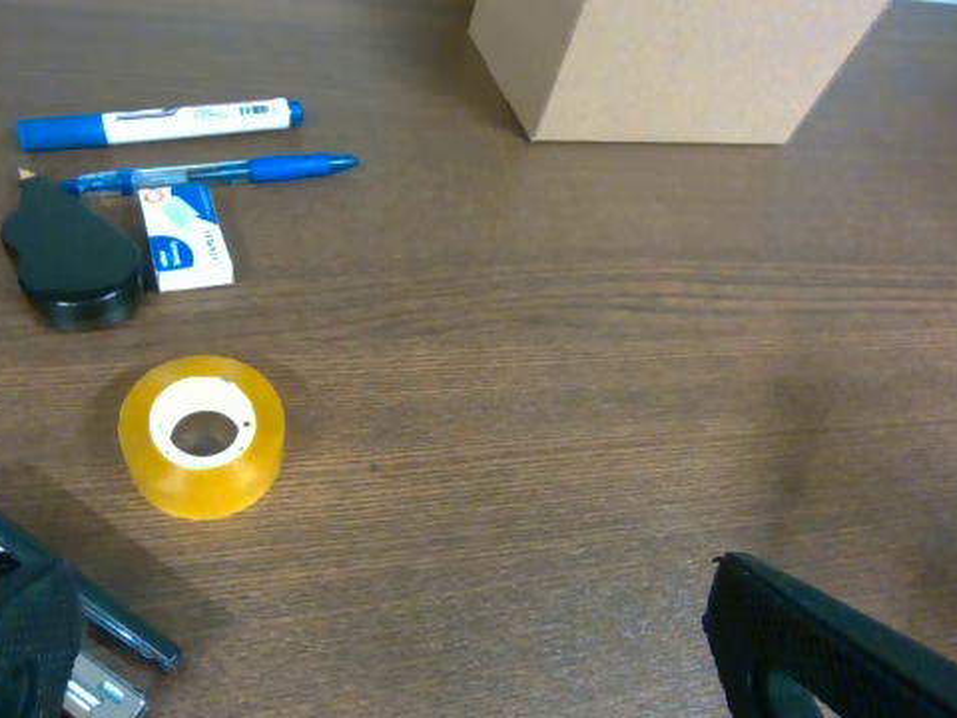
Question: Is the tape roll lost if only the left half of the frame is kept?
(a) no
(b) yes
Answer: (a)

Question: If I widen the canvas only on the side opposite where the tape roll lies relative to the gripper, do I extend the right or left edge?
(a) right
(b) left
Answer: (a)

